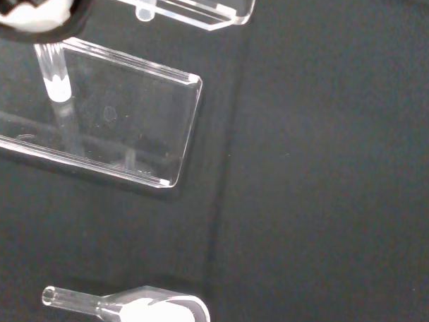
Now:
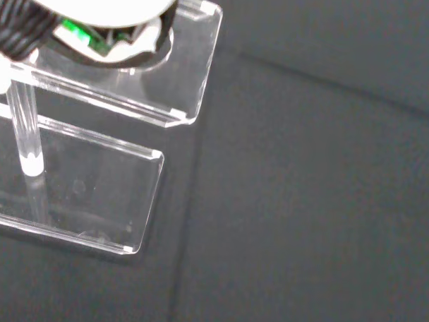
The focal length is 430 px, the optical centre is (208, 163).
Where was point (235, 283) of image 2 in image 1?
[280, 220]
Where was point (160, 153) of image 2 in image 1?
[198, 78]
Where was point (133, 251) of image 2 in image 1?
[170, 184]
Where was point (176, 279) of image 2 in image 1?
[216, 215]
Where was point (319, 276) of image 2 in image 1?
[375, 214]
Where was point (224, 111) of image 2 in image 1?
[269, 28]
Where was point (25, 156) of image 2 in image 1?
[50, 79]
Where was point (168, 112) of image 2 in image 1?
[214, 8]
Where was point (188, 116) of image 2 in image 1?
[238, 14]
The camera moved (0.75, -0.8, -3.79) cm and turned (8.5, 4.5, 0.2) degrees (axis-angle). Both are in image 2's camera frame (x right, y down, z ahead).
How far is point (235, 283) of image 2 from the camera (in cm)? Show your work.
Match in image 1: (280, 220)
Lens distortion: small
Without the rotation = (280, 220) rotated by (-8.5, -4.5, -0.2) degrees = (248, 286)
Shift in x = 248 - 235 = 13 px
Pixels from centre = 248 - 208 = 40 px
Depth = (focal length · move right - pixels from centre · move ahead) / shift = (430 · 0.75 - 40 · (-3.79)) / 13 = (322.5 - (-151.6)) / 13 = 474.1 / 13 = 36.5 cm
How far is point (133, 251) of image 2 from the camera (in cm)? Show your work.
Match in image 1: (170, 184)
Lens distortion: small
Without the rotation = (170, 184) rotated by (-8.5, -4.5, -0.2) degrees = (135, 250)
Shift in x = 135 - 133 = 2 px, too small to triangulate
Depth ≈ 35.0 cm
